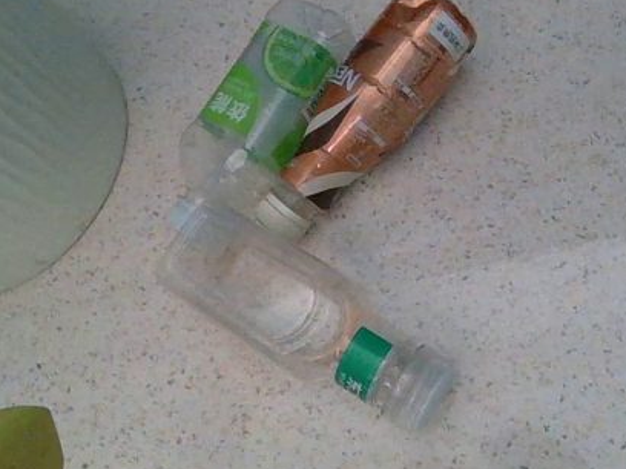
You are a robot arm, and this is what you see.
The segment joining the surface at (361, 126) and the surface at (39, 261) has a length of 0.237 metres.
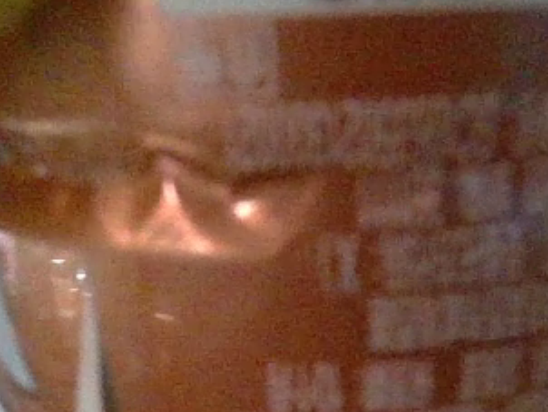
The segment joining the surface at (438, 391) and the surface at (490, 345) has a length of 0.005 metres.
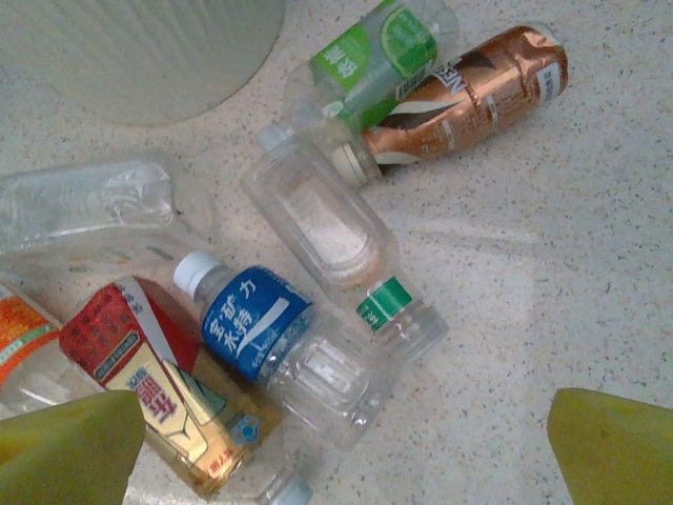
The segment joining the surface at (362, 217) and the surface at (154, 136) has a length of 0.206 metres.
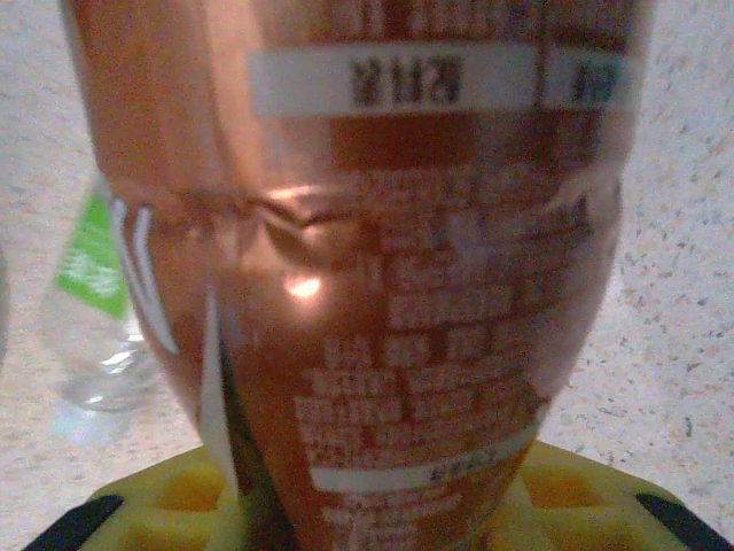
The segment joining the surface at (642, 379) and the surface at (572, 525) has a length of 0.152 metres.
